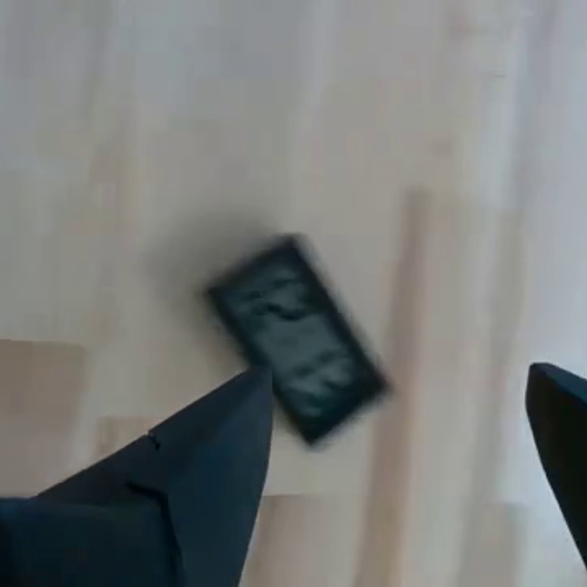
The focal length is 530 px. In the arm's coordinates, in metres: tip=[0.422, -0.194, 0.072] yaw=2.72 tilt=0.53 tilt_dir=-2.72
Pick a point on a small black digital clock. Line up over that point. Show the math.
Small black digital clock: pixel (273, 302)
Going straight down, the gripper lands at: (325, 357)
Gap right in the picture ~ -0.017 m
Gap up in the picture ~ 0.018 m
Picture right, in the arm's axes = (cos(yaw), sin(yaw)) = (cos(2.72), sin(2.72)) = (-0.912, 0.409)
Picture up, in the arm's axes = (-sin(yaw), cos(yaw)) = (-0.409, -0.912)
Move = gap right * picture right + gap up * picture up = -0.017 * (-0.912, 0.409) + 0.018 * (-0.409, -0.912) = (0.008, -0.023) m
Goal = tip + move = (0.422, -0.194) + (0.008, -0.023) = (0.430, -0.217) m
Distance to move = sqrt(0.008**2 + (-0.023)**2) = 0.024 m
Already lined up (within 0.02 m)? 0.024 >= 0.02, so no
